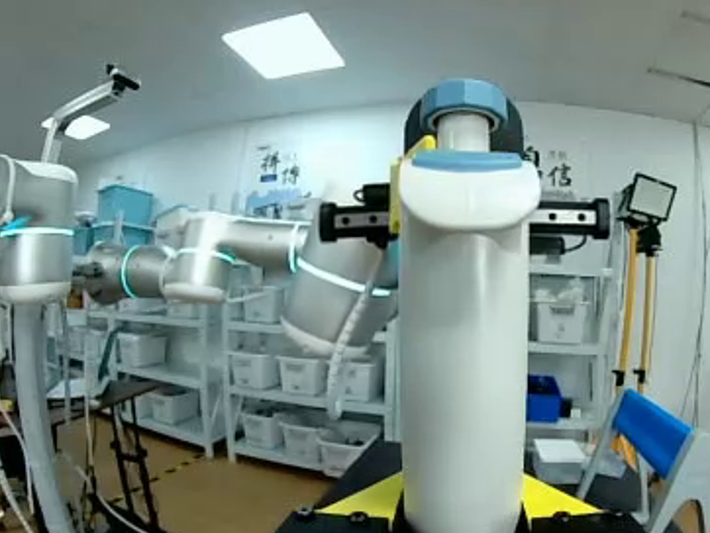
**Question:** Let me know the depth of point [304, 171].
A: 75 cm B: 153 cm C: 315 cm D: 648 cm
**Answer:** C

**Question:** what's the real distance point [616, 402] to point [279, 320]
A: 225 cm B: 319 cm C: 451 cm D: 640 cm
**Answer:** A

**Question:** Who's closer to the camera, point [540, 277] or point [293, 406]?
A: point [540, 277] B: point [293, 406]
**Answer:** A

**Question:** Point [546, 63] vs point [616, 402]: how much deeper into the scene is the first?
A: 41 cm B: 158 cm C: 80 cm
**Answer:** B

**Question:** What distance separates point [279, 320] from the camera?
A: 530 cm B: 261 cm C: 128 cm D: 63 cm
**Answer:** B

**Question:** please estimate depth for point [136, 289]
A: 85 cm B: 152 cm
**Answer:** A

